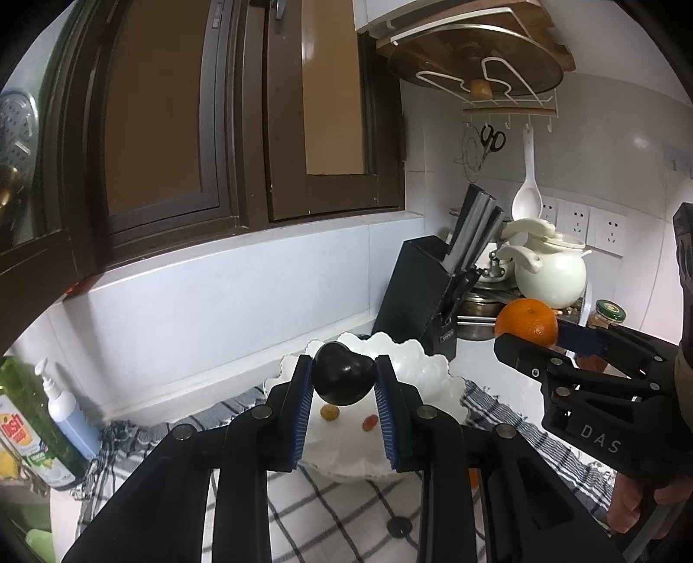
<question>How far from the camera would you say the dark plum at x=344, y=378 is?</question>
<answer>Approx. 10.7 cm.</answer>
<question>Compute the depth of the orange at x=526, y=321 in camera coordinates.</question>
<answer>Approx. 13.5 cm.</answer>
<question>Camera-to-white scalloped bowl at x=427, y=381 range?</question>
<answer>Approx. 39.8 cm.</answer>
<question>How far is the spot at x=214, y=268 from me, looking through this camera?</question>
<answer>Approx. 35.9 cm.</answer>
